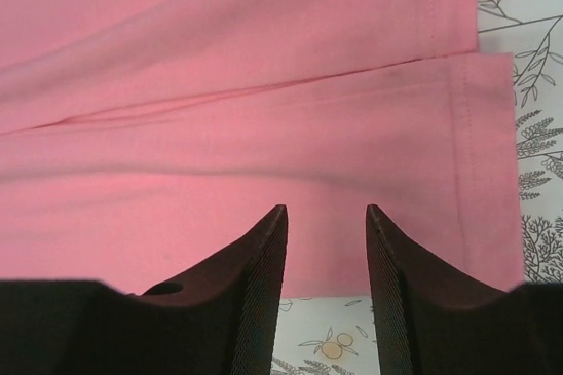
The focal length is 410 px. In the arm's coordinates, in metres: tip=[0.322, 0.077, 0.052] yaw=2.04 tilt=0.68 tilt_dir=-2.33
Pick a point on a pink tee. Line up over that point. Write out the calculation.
Pink tee: pixel (211, 67)
Spot straight below the gripper: (350, 182)
Offset right in the picture ~ -0.069 m
Offset up in the picture ~ 0.053 m
Picture right, in the arm's axes = (cos(yaw), sin(yaw)) = (cos(2.04), sin(2.04)) = (-0.452, 0.892)
Picture up, in the arm's axes = (-sin(yaw), cos(yaw)) = (-0.892, -0.452)
Move = offset right * picture right + offset up * picture up = -0.069 * (-0.452, 0.892) + 0.053 * (-0.892, -0.452) = (-0.016, -0.086) m
Goal = tip + move = (0.322, 0.077) + (-0.016, -0.086) = (0.306, -0.009) m
Length of the move = sqrt((-0.016)**2 + (-0.086)**2) = 0.087 m
Lined up before moving (within 0.02 m)? 0.087 >= 0.02, so no
